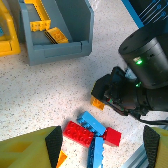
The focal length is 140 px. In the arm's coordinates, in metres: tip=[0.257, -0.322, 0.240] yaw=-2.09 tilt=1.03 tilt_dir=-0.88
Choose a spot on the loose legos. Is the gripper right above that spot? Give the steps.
Loose legos: pixel (76, 132)
Going straight down, the gripper lands at: (45, 144)
Error right in the image ≈ 0.056 m
Error up in the image ≈ 0.024 m
Image right, in the arm's axes = (cos(yaw), sin(yaw)) = (cos(-2.09), sin(-2.09)) = (-0.496, -0.868)
Image up, in the arm's axes = (-sin(yaw), cos(yaw)) = (0.868, -0.496)
Move = error right × image right + error up × image up = 0.056 × (-0.496, -0.868) + 0.024 × (0.868, -0.496) = (-0.007, -0.061) m
New position = tip + move = (0.257, -0.322) + (-0.007, -0.061) = (0.250, -0.383) m
Distance to move = √((-0.007)² + (-0.061)²) = 0.061 m
Lined up (within 0.02 m)? 0.061 ≥ 0.02, so no
